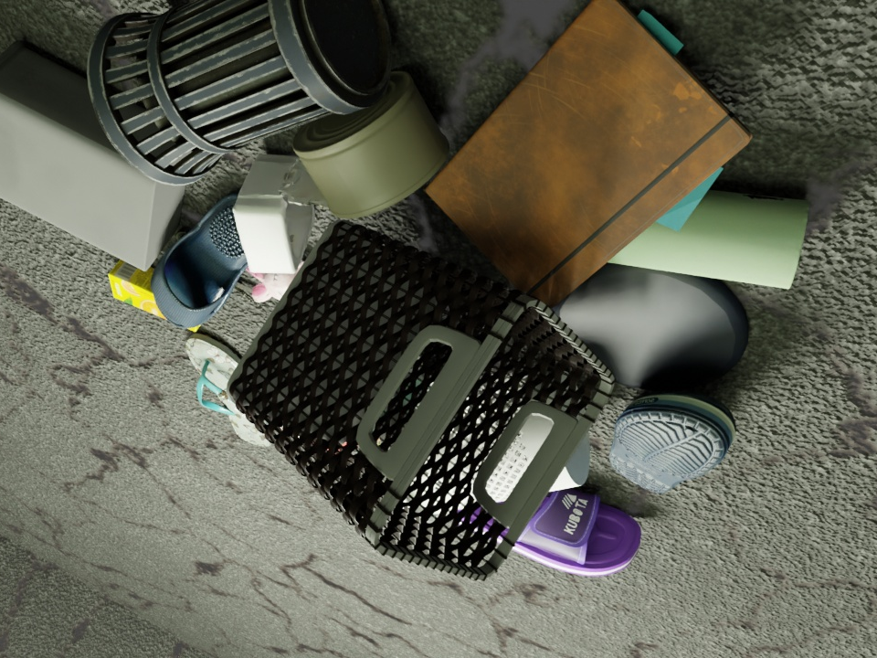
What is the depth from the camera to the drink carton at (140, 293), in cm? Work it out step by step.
Opposite edges: (117, 261), (165, 318)
Actual size across the view ≈ 10.4 cm
Size in the image = √((165 − 117)² + (318 − 261)²) = 75 px
Focal length ≈ 840 px
Depth = focal length × actual size / size in the image = 840 × 10.4 / 75 = 116.5 cm
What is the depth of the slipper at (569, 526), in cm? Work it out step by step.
Opposite edges: (538, 509), (627, 565)
Actual size across the view ≈ 14.6 cm
Size in the image = √((627 − 538)² + (565 − 509)²) = 105 px
Depth = focal length × actual size / size in the image = 840 × 14.6 / 105 = 116.8 cm
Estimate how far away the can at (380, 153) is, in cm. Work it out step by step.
Opposite edges: (312, 182), (430, 111)
Actual size across the view ≈ 12.6 cm
Size in the image = √((430 − 312)² + (182 − 111)²) = 138 px
Depth = focal length × actual size / size in the image = 840 × 12.6 / 138 = 76.7 cm
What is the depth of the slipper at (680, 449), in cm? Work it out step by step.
Opposite edges: (612, 438), (734, 438)
Actual size across the view ≈ 13.7 cm
Size in the image = 734 − 612 = 122 px
Depth = focal length × actual size / size in the image = 840 × 13.7 / 122 = 94.3 cm
